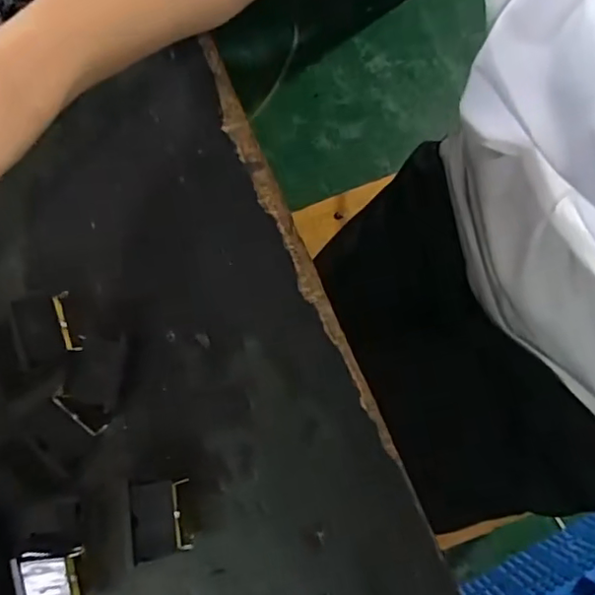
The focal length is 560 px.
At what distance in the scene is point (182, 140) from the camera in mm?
295

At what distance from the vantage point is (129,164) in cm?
29.2

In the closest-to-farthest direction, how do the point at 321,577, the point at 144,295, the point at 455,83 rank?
the point at 321,577 → the point at 144,295 → the point at 455,83

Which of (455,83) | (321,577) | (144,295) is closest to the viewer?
(321,577)

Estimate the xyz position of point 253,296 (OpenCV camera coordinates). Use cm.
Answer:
(-2.2, -0.1, 27.6)

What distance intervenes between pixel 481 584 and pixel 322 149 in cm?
79.0

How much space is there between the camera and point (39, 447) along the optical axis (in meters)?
0.257

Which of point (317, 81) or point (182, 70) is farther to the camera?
point (317, 81)

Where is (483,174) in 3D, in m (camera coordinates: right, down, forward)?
(0.135, -0.089, 0.406)

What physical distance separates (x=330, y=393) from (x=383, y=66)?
101.8 centimetres

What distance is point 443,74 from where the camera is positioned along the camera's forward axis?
1078 millimetres

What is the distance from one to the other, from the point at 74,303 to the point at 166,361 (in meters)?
0.055

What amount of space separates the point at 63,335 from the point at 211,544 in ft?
0.397

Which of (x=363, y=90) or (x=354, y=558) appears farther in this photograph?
(x=363, y=90)

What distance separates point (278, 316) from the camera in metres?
0.274

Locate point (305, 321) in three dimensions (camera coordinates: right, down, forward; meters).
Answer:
(0.004, 0.012, 0.273)

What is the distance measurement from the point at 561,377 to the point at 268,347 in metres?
0.245

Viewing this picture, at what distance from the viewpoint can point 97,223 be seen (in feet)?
0.944

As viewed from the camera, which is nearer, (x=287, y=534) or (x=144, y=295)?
(x=287, y=534)

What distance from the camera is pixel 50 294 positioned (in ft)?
0.910

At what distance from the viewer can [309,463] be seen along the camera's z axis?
0.862 feet

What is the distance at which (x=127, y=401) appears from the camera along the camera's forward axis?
0.881 feet

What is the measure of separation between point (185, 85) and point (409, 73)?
2.895 ft
